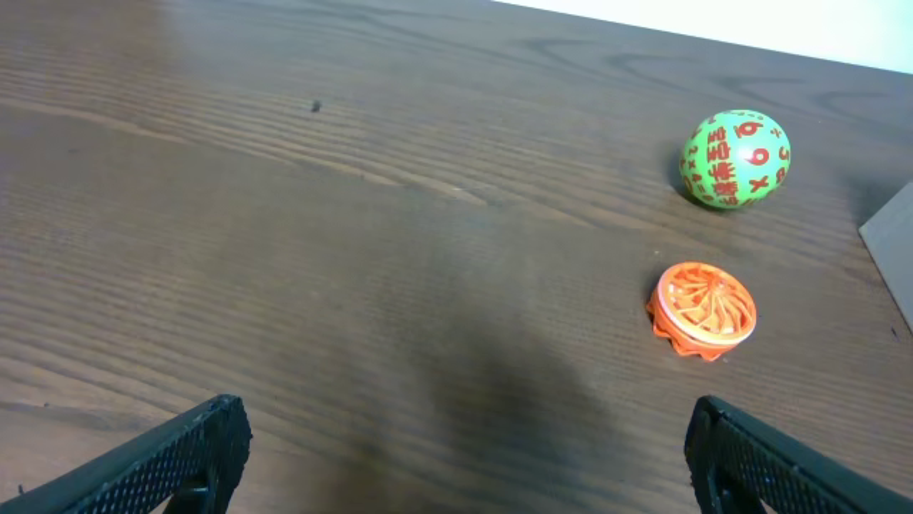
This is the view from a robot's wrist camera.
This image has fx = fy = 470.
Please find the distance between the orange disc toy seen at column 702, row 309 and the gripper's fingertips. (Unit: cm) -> 19.5 cm
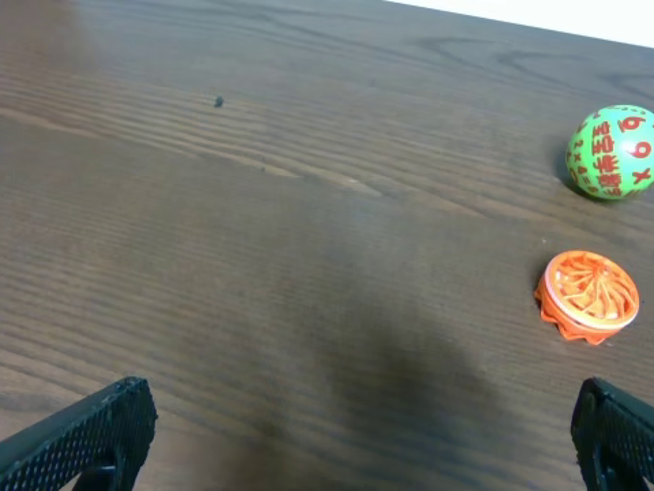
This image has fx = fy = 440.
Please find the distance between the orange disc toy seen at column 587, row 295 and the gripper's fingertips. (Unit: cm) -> 19.5 cm
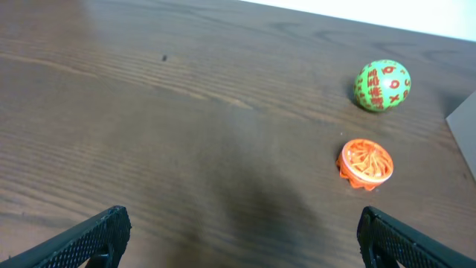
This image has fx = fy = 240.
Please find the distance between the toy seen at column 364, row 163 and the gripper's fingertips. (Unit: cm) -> 19.7 cm
